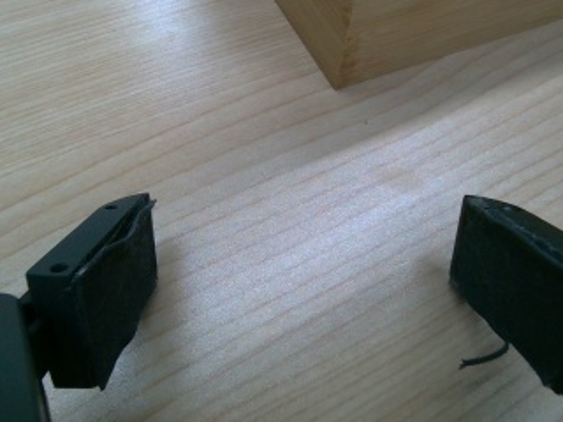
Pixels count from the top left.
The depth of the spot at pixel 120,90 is 13cm.
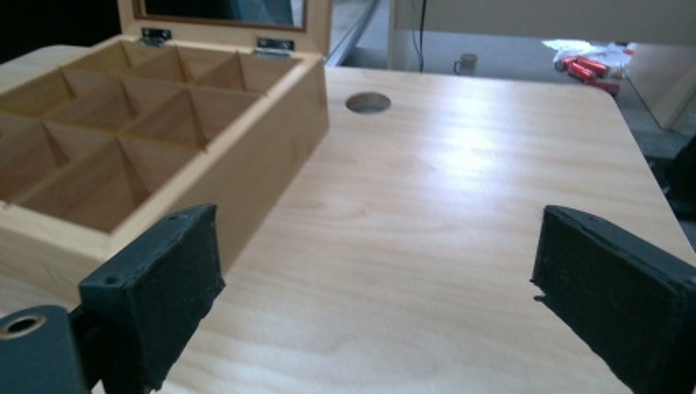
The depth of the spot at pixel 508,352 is 19cm.
